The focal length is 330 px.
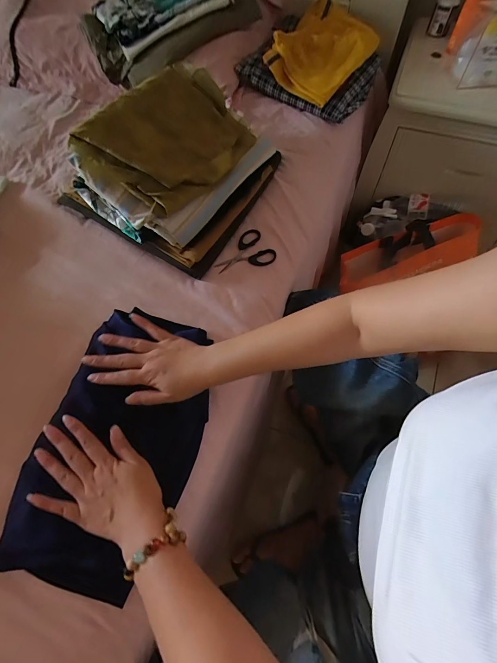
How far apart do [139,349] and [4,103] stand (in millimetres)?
623

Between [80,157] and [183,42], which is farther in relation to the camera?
[183,42]

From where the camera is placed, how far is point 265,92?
69.2 centimetres

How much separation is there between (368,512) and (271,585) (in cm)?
20.5

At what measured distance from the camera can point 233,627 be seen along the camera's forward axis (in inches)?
10.91

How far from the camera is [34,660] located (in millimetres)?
332

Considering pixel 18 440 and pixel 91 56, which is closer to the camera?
pixel 18 440

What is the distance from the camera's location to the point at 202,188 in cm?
50.6

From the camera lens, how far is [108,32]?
606 millimetres

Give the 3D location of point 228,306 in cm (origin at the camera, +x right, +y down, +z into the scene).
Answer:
(-3.3, -4.1, 53.1)

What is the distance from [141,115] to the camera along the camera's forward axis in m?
0.480

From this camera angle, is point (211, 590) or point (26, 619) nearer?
point (211, 590)

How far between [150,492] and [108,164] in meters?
0.426

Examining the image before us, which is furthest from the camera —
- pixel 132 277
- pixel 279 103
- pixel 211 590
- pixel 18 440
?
pixel 279 103

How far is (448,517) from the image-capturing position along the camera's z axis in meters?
0.200

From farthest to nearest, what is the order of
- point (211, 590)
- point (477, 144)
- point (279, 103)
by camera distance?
1. point (477, 144)
2. point (279, 103)
3. point (211, 590)

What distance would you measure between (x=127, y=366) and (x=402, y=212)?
900mm

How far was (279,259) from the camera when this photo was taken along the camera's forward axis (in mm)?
595

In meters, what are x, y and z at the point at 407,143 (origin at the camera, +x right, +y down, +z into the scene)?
(0.402, -0.474, 0.826)

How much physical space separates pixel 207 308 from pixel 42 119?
0.516 meters

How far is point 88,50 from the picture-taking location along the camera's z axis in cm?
64.2

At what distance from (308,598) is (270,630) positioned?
5.9 centimetres

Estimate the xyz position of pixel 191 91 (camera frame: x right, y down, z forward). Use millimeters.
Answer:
(-90, -380, 516)
